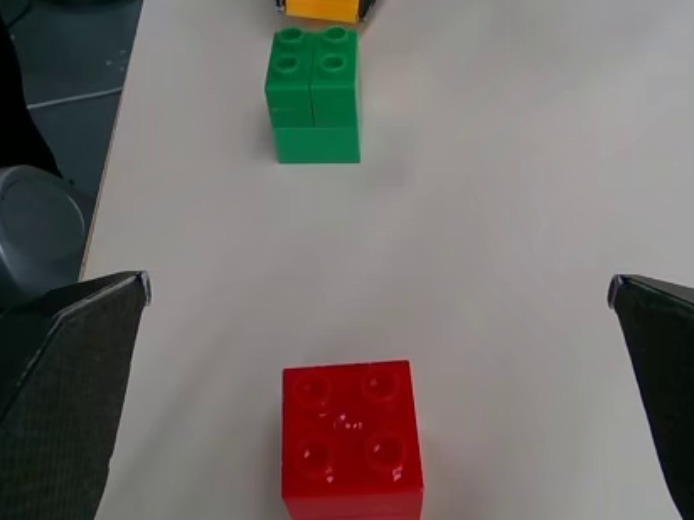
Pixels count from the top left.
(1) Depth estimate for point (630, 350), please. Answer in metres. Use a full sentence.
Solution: Point (630, 350) is at a depth of 0.099 m.
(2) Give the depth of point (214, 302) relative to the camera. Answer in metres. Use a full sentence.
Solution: Point (214, 302) sits 0.213 m from the camera.
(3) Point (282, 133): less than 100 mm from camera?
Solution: no
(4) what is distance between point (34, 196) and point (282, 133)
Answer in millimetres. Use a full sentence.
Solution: The distance of point (34, 196) from point (282, 133) is about 238 mm.
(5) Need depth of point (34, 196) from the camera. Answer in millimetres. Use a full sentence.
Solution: Point (34, 196) lies at roughly 401 mm from the camera.
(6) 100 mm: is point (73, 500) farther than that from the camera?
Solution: no
